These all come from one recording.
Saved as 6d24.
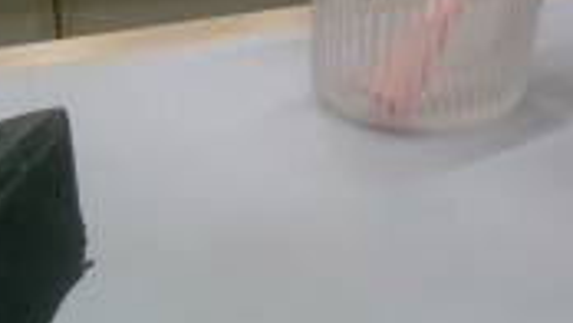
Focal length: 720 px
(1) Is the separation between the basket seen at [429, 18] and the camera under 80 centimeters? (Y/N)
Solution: Y
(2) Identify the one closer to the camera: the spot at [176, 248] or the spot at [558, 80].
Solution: Checking the spot at [176, 248] against the spot at [558, 80], the one with less depth is the spot at [176, 248].
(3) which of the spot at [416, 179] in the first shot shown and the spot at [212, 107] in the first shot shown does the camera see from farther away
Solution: Between the spot at [212, 107] in the first shot shown and the spot at [416, 179] in the first shot shown, the one that lies farther from the camera is the spot at [212, 107] in the first shot shown.
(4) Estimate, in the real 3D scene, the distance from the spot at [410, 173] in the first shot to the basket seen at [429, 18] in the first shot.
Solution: The distance of the spot at [410, 173] in the first shot from the basket seen at [429, 18] in the first shot is about 7.3 centimeters.
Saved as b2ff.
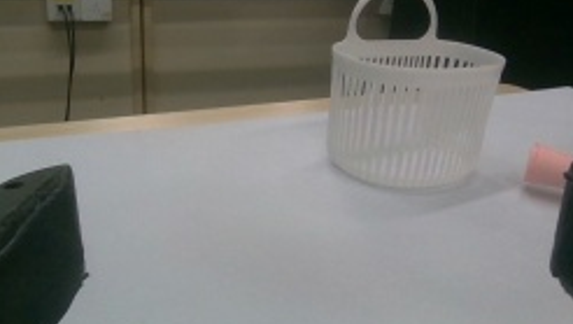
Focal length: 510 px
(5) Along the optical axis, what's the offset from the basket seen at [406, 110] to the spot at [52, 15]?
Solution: The additional distance from the camera to the spot at [52, 15], beyond the basket seen at [406, 110], is 94.8 centimeters.
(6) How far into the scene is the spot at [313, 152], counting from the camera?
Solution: The distance between the camera and the spot at [313, 152] comes out to 43.0 centimeters.
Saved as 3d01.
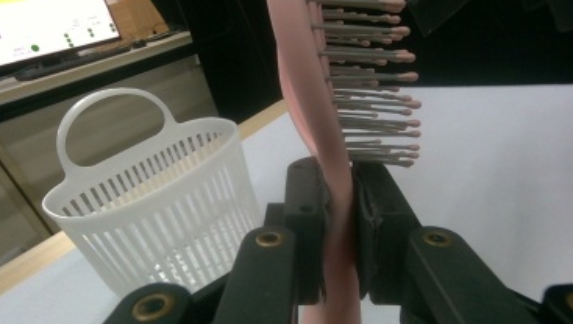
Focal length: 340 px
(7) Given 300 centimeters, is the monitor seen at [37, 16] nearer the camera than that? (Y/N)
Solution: Y
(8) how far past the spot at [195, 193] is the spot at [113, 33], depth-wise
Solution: Compared with the spot at [195, 193], the spot at [113, 33] is farther from the lens by 143.8 centimeters.
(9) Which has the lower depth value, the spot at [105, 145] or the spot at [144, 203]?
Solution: Weighing the spot at [105, 145] against the spot at [144, 203] for camera distance, the nearer is the spot at [144, 203].
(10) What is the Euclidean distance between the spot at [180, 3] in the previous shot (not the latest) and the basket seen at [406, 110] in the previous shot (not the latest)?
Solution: The actual distance between the spot at [180, 3] in the previous shot (not the latest) and the basket seen at [406, 110] in the previous shot (not the latest) is close to 128.5 centimeters.
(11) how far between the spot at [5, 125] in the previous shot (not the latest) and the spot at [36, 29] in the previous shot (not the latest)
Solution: A straight line from the spot at [5, 125] in the previous shot (not the latest) to the spot at [36, 29] in the previous shot (not the latest) would be 28.4 centimeters long.
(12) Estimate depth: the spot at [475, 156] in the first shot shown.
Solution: The image puts the spot at [475, 156] in the first shot shown at a depth of 34.6 centimeters.
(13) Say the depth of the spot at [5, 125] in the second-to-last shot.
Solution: The spot at [5, 125] in the second-to-last shot sits 137.7 centimeters from the camera.
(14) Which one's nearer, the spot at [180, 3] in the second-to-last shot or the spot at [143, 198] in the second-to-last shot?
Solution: Between the spot at [143, 198] in the second-to-last shot and the spot at [180, 3] in the second-to-last shot, the nearer to the camera turns out to be the spot at [143, 198] in the second-to-last shot.
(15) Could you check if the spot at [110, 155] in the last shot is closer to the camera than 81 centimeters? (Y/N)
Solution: N
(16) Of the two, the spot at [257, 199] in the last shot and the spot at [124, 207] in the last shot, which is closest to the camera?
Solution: Depth-wise, of the spot at [257, 199] in the last shot and the spot at [124, 207] in the last shot, the nearer is the spot at [124, 207] in the last shot.
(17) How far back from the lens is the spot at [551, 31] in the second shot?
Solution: The scene depth at the spot at [551, 31] in the second shot is 135.5 centimeters.
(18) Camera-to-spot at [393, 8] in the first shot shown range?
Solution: From where the picture was taken, the spot at [393, 8] in the first shot shown is about 33.0 centimeters away.
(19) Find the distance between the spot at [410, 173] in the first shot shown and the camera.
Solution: Looking through the camera, the spot at [410, 173] in the first shot shown is about 33.2 centimeters away.
